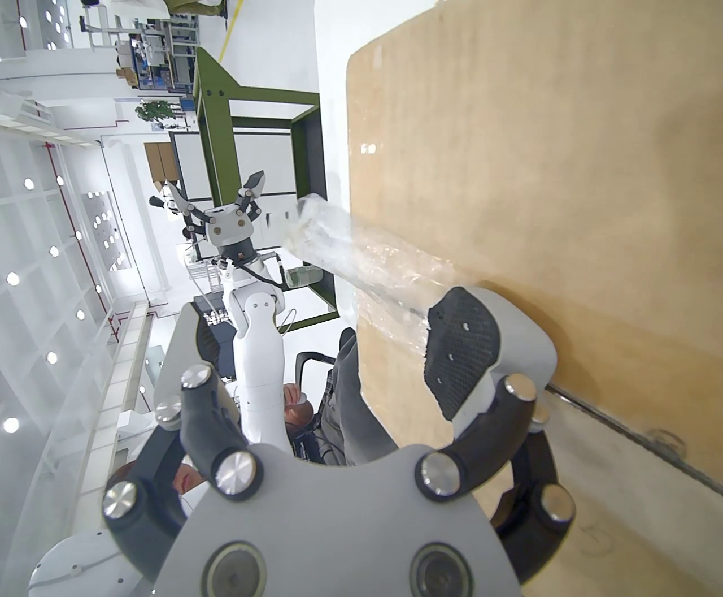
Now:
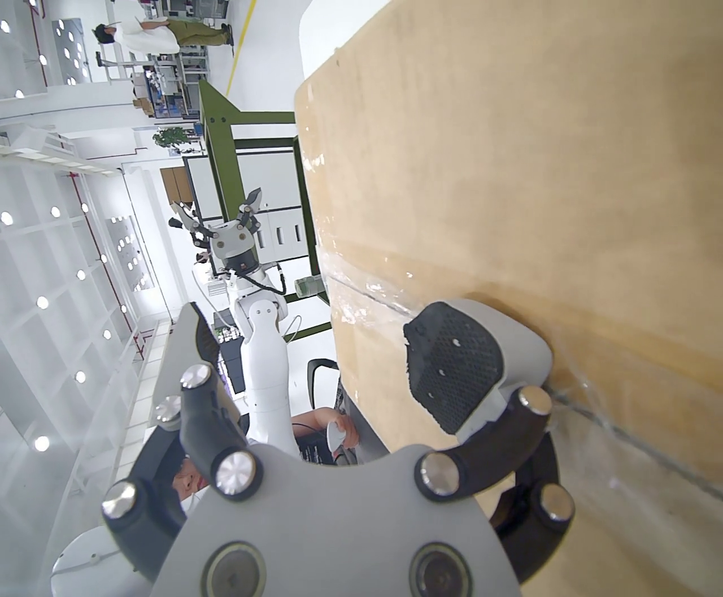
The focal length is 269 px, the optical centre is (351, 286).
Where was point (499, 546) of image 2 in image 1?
on the gripper
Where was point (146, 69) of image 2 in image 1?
[131, 37]
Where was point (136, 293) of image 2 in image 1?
[112, 273]
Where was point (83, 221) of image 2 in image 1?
[58, 195]
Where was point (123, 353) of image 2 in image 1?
[97, 334]
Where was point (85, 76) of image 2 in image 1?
[67, 41]
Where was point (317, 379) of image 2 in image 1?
[305, 372]
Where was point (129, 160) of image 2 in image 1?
[108, 133]
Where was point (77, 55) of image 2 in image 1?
[59, 18]
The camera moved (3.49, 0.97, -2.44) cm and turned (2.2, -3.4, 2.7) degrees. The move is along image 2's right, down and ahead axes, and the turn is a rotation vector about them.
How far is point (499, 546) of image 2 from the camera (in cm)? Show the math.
Match in image 1: it moves with the camera, so can't triangulate
Depth ≈ 4.5 cm
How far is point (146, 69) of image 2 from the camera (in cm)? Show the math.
Match in image 1: (131, 37)
Lens distortion: too large to triangulate
Depth ≈ 395.6 cm
